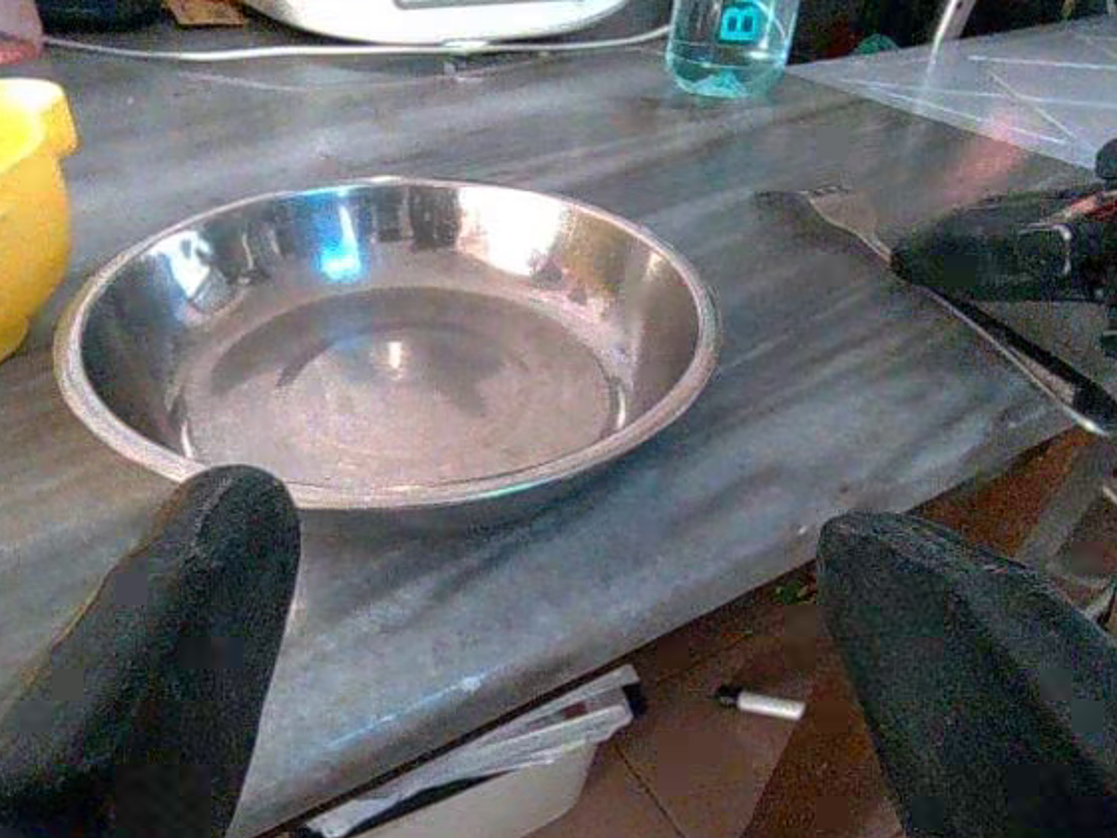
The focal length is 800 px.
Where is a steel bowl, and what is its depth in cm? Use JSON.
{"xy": [433, 353], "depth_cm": 23.9}
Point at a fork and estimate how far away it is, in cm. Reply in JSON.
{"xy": [841, 208], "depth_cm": 33.4}
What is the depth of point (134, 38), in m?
0.510
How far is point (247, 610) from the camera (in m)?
0.084
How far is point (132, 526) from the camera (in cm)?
18.2
